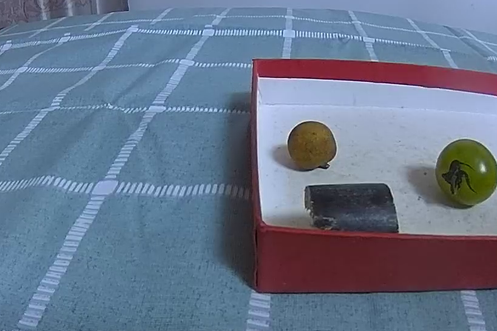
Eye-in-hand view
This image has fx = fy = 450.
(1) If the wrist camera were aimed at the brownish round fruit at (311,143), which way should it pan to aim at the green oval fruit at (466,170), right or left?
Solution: Right
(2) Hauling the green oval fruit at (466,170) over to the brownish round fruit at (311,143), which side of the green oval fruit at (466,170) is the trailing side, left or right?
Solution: Right
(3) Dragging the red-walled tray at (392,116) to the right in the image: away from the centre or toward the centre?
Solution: Away from the centre
